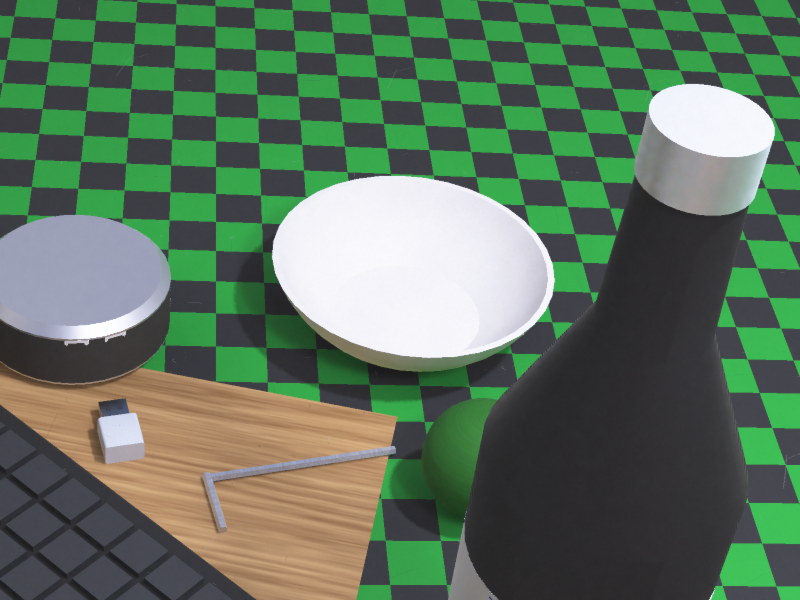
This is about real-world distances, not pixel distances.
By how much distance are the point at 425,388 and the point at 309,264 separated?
0.085 m

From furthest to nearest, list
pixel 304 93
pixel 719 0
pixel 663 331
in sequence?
pixel 719 0, pixel 304 93, pixel 663 331

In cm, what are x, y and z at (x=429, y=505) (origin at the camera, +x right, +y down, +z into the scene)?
(1.2, 8.7, 68.7)

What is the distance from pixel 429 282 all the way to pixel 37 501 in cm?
23.3

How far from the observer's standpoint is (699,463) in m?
0.426

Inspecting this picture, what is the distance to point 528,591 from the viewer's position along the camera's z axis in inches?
17.65

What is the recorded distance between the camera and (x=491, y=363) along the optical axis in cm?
75.9

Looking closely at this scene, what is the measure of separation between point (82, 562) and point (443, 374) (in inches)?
7.95

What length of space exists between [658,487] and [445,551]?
0.256 meters

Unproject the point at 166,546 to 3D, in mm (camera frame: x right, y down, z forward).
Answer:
(-91, 96, 635)

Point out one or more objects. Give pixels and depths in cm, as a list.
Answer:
- can (81, 299): 70.7 cm
- hex key (280, 468): 68.9 cm

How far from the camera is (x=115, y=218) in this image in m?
0.809

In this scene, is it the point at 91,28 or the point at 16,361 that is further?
the point at 91,28

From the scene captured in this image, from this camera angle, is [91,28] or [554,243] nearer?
[554,243]

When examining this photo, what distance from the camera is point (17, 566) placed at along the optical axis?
24.26 inches

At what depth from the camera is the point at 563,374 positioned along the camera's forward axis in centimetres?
42.8

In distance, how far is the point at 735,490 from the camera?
441mm

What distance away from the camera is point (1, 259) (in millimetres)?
721
